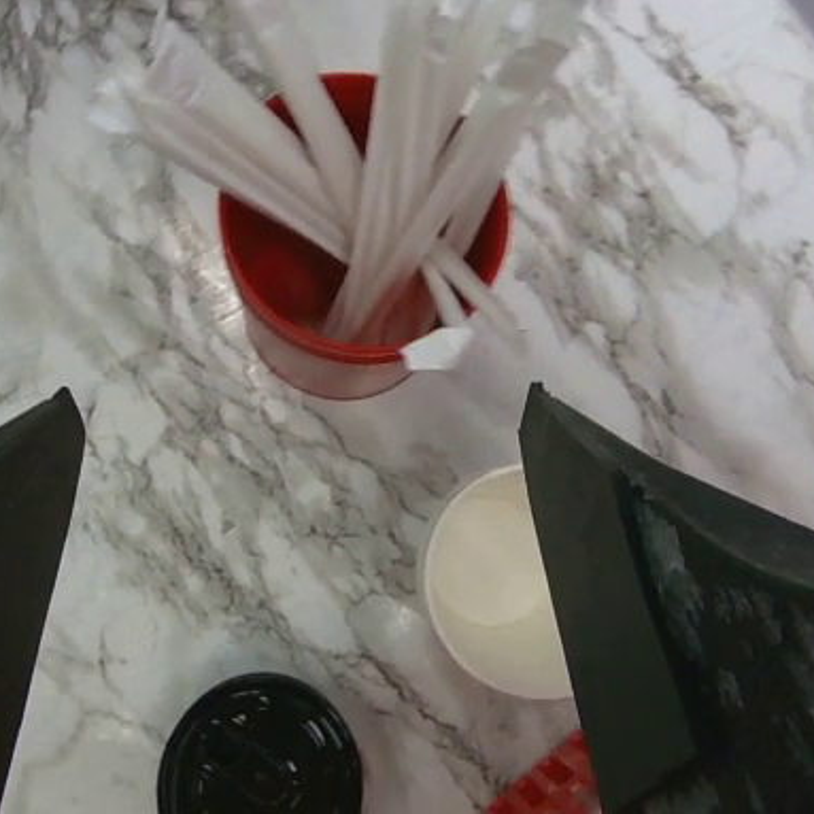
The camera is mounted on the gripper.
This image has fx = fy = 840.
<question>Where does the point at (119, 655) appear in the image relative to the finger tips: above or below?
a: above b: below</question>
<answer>b</answer>
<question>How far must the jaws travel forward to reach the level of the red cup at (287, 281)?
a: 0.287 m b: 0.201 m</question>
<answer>b</answer>
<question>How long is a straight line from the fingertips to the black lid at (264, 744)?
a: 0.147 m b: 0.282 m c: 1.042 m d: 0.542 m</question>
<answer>b</answer>
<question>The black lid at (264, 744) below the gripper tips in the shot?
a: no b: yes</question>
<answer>b</answer>
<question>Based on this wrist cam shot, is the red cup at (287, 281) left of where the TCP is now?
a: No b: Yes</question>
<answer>b</answer>
